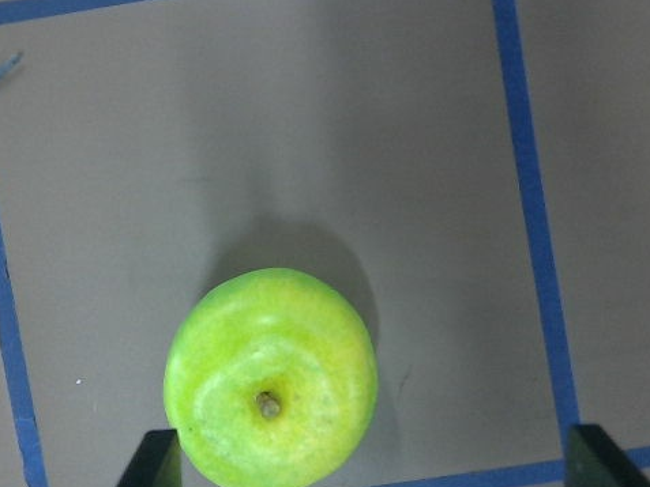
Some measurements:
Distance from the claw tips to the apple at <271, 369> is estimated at 7 centimeters.
